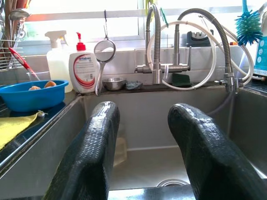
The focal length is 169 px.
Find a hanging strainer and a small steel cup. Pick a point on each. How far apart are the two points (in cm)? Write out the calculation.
Hanging strainer: at (104, 52), depth ≈ 56.5 cm
Small steel cup: at (113, 83), depth ≈ 55.2 cm
Offset in the image plane ≈ 11.3 cm
Depth offset = 56.5 − 55.2 = 1.3 cm
Distance = √(offset in the image plane² + depth offset²) = √(11.3² + 1.3²) = 11.4 cm
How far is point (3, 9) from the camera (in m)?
0.46
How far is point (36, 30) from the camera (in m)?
0.61
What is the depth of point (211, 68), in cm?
58.0
